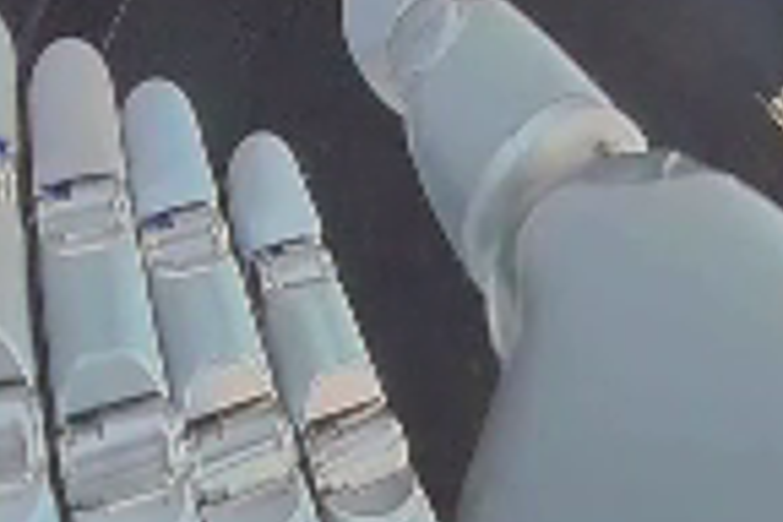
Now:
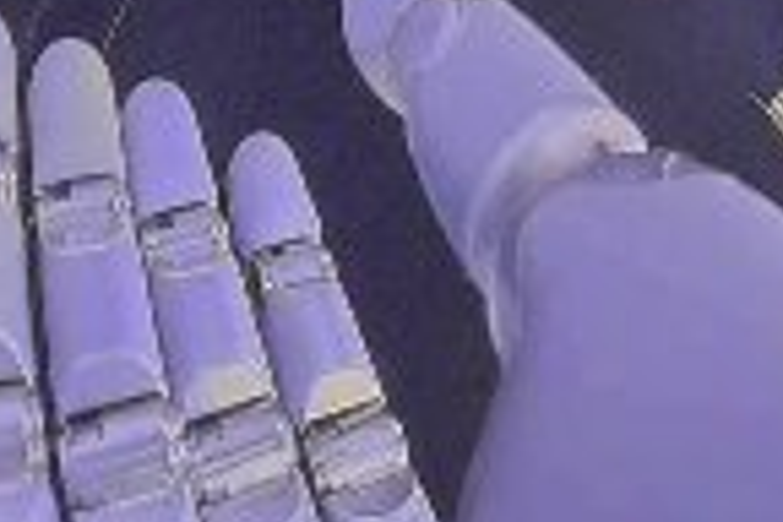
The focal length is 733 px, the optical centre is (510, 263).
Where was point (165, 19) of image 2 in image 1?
[166, 18]
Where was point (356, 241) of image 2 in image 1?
[355, 242]
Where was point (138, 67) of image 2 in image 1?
[139, 66]
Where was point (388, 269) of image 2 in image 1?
[390, 266]
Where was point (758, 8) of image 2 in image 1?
[760, 7]
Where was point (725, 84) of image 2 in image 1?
[729, 83]
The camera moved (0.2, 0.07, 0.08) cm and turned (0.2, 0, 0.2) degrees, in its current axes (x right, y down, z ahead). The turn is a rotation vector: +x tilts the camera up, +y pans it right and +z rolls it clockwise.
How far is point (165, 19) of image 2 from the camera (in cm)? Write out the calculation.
Match in image 1: (166, 18)
Lens distortion: too large to triangulate
Depth by eye ≈ 63.2 cm
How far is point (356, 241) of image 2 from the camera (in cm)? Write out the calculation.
Match in image 1: (355, 242)
Lens distortion: small
With the camera's turn undone = (355, 242) rotated by (-0.2, 0, -0.2) degrees = (355, 245)
Shift in y = 245 - 241 = 4 px, too small to triangulate
Depth by eye ≈ 71.0 cm
